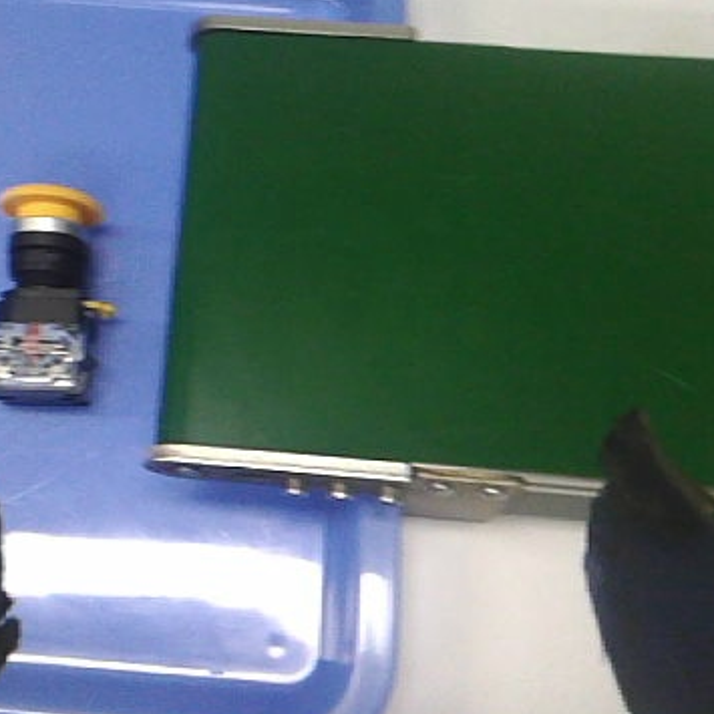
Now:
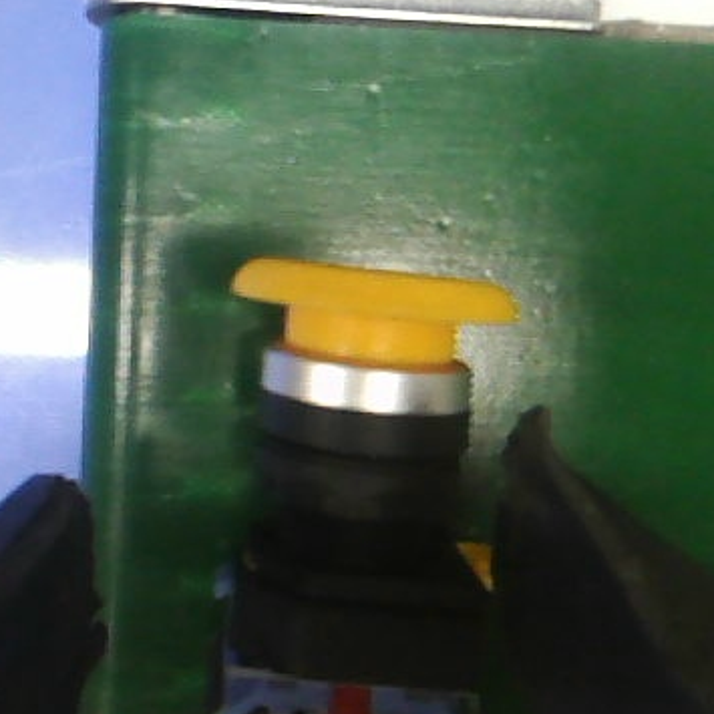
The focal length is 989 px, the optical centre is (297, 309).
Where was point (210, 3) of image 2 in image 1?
[256, 24]
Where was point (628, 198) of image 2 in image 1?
[442, 99]
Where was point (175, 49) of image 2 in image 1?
[240, 40]
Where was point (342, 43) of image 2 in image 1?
[313, 38]
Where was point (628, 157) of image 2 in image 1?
[441, 83]
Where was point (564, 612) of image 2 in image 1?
on the gripper
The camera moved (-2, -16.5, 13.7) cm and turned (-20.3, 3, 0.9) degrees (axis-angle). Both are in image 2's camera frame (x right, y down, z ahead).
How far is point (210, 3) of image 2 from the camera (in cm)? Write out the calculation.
Same point in image 1: (256, 24)
Lens distortion: small
With the camera's turn undone = (256, 24) rotated by (20.3, -3, -0.9) degrees = (182, -421)
Disparity in y = -421 − 3 = -424 px
Pixels from centre = -421 − 309 = -730 px
Depth = (focal length × move down − pixels from centre × move ahead) ÷ disparity = (989 × (-16.5) − (-730) × 13.7) ÷ (-424) = (-16318.5 − (-10001)) ÷ (-424) = -6317.5 ÷ (-424) = 14.9 cm
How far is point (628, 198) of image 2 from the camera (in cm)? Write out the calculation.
Same point in image 1: (442, 99)
Lens distortion: small
With the camera's turn undone = (442, 99) rotated by (20.3, -3, -0.9) degrees = (401, -315)
Disparity in y = -315 − 198 = -513 px
Pixels from centre = -315 − 309 = -624 px
Depth = (focal length × move down − pixels from centre × move ahead) ÷ disparity = (989 × (-16.5) − (-624) × 13.7) ÷ (-513) = (-16318.5 − (-8548.8)) ÷ (-513) = -7769.7 ÷ (-513) = 15.1 cm
